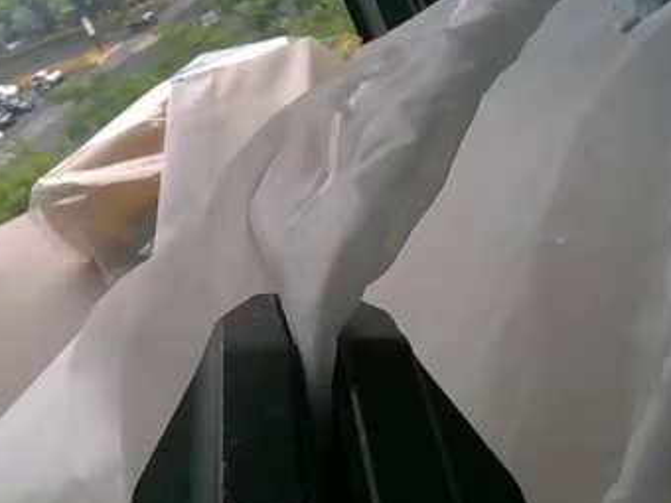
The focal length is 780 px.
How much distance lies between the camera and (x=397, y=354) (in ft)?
0.251

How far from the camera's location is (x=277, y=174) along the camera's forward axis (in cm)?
11.7

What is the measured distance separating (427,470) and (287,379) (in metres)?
0.015

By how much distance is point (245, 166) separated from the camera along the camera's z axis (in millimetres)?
130

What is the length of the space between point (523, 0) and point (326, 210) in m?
0.043

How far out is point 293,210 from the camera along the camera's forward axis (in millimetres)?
99

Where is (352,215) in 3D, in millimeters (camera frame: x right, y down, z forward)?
(2, -4, 84)

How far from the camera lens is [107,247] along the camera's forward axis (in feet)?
1.553

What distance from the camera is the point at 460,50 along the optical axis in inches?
4.00

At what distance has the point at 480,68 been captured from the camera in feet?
0.328

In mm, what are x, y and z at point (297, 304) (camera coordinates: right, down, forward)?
(-4, 6, 81)

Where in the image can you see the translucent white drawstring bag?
(478, 182)

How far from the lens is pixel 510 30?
0.343 ft

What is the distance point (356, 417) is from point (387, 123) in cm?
3.7
